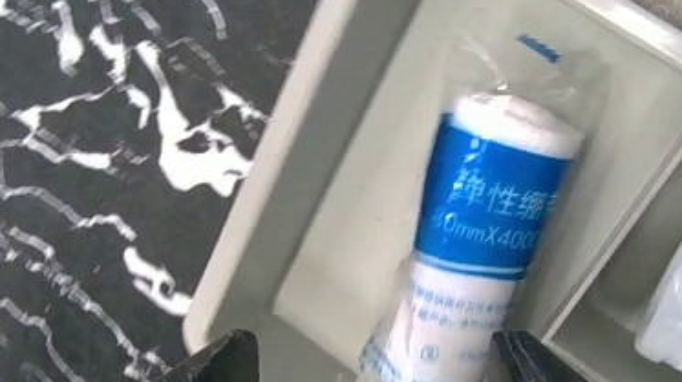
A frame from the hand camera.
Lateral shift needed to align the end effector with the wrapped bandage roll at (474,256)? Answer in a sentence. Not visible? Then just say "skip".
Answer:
The left-right offset of the wrapped bandage roll at (474,256) with respect to the end effector is 2.4cm right.
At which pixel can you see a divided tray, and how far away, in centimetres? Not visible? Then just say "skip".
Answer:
(302,128), 18.4cm
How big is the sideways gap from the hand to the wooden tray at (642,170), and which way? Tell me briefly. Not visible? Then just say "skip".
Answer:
skip
